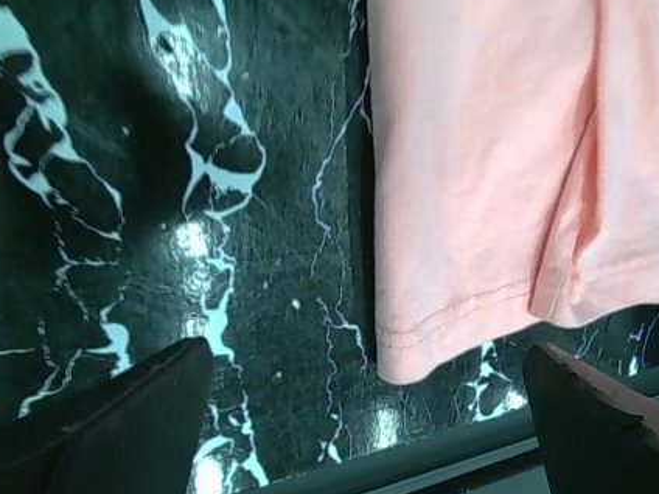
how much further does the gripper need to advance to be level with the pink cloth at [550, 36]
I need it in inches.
5.5
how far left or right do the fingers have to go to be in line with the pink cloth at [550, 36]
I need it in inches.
2.7 to the right
